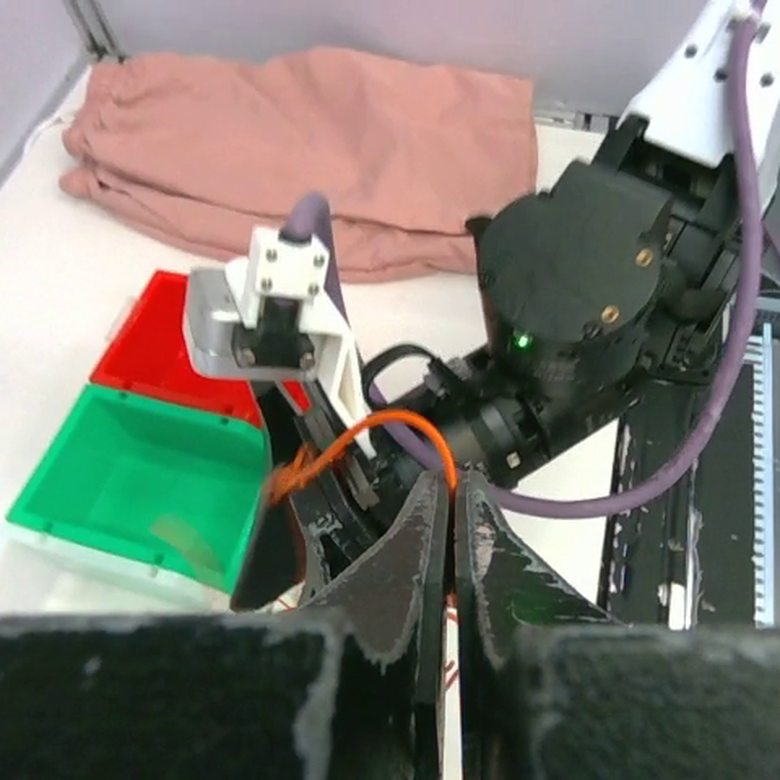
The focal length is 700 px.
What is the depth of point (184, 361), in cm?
65.2
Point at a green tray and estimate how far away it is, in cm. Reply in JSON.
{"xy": [147, 483], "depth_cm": 59.8}
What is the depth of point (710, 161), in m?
0.28
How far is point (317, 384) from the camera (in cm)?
24.5
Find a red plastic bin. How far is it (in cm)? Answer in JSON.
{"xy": [147, 366], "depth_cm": 61.1}
